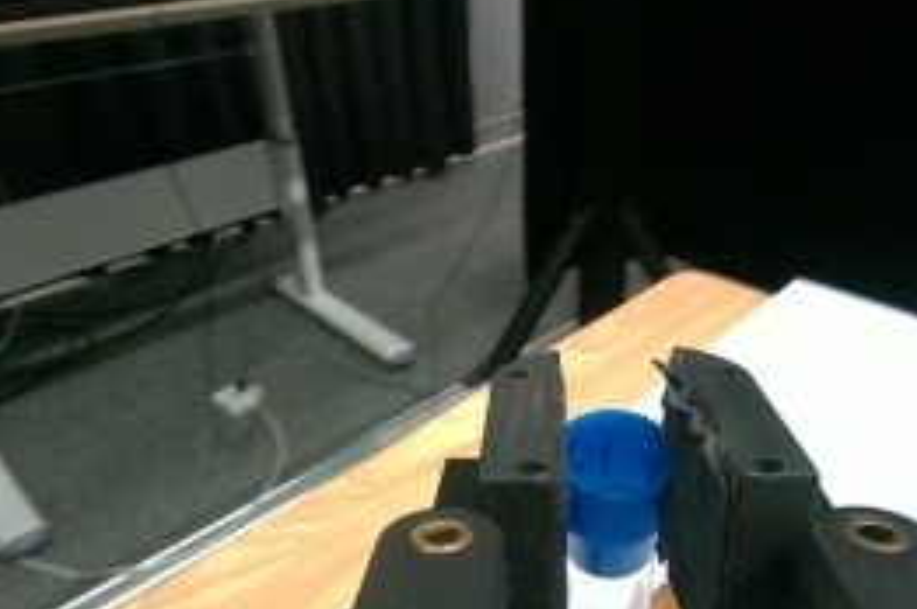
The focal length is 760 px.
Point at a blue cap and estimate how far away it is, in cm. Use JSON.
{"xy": [617, 439], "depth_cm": 9.6}
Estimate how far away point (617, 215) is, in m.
1.519
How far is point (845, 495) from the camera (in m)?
0.392
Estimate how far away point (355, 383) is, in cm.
154.0
